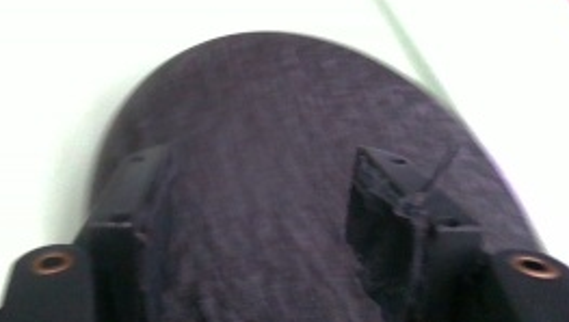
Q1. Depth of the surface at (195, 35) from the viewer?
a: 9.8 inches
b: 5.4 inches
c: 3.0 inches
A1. a

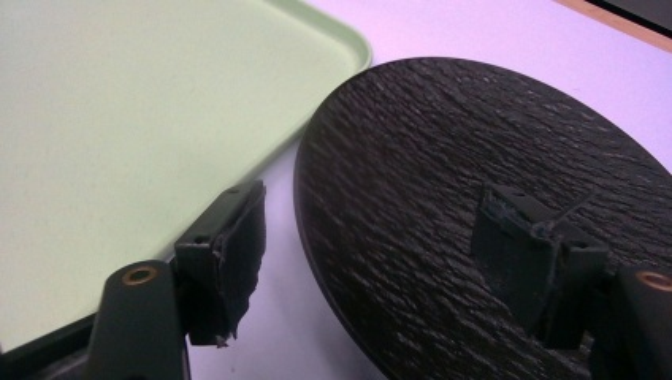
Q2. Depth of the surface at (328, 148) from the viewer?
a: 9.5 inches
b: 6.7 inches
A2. b

